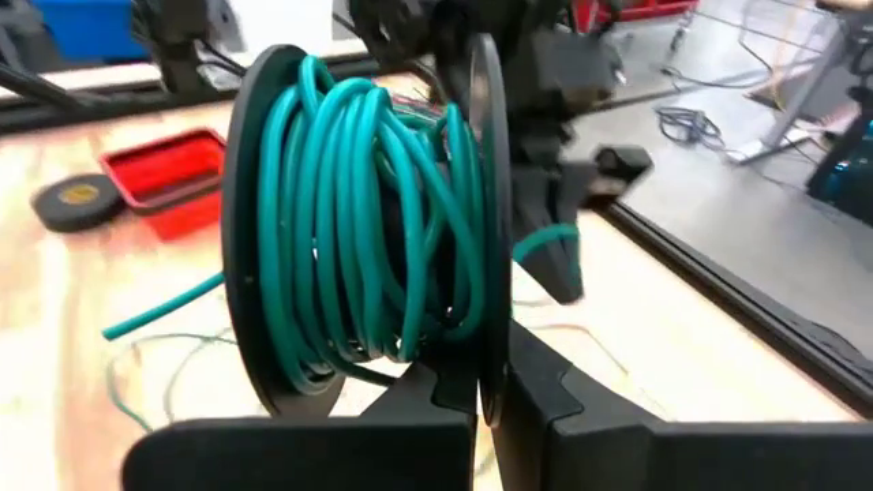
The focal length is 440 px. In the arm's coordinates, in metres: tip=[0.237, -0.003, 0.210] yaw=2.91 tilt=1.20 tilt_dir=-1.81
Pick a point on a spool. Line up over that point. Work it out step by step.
Spool: pixel (366, 225)
Where the gripper would land: (481, 323)
Error right in the image ~ -0.024 m
Error up in the image ~ -0.007 m (measured parallel to the ground, though from here the point appears above the landing spot)
Image right, in the arm's axes = (cos(yaw), sin(yaw)) = (cos(2.91), sin(2.91)) = (-0.973, 0.230)
Image up, in the arm's axes = (-sin(yaw), cos(yaw)) = (-0.230, -0.973)
Move = error right * image right + error up * image up = -0.024 * (-0.973, 0.230) + (-0.007) * (-0.230, -0.973) = (0.025, 0.001) m
Target = tip + move = (0.237, -0.003) + (0.025, 0.001) = (0.262, -0.002) m
Distance to move = sqrt(0.025**2 + 0.001**2) = 0.025 m
Lined up before moving (within 0.02 m)? 0.025 >= 0.02, so no
